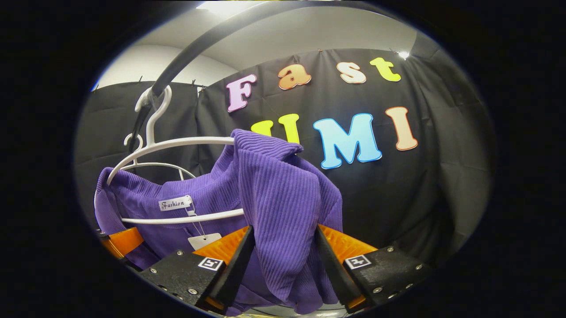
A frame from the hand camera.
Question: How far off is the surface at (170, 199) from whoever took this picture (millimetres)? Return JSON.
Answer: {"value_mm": 140}

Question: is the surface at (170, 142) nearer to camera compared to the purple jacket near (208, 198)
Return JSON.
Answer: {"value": true}

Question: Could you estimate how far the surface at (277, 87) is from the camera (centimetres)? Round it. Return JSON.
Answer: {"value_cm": 93}

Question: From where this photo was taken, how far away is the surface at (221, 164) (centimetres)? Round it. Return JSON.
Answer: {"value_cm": 17}

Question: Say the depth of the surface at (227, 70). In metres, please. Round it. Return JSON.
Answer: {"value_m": 2.49}

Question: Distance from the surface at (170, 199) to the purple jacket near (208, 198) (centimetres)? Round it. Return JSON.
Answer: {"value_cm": 6}

